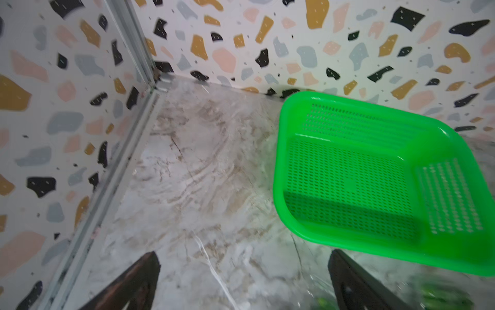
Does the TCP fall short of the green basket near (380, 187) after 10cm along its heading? yes
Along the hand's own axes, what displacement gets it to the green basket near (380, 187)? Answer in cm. Go 30.3cm to the right, 13.8cm down and 25.6cm forward.
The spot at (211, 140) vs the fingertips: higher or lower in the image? The spot at (211, 140) is higher in the image.
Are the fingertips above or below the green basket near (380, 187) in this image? In the image, the fingertips are below the green basket near (380, 187).
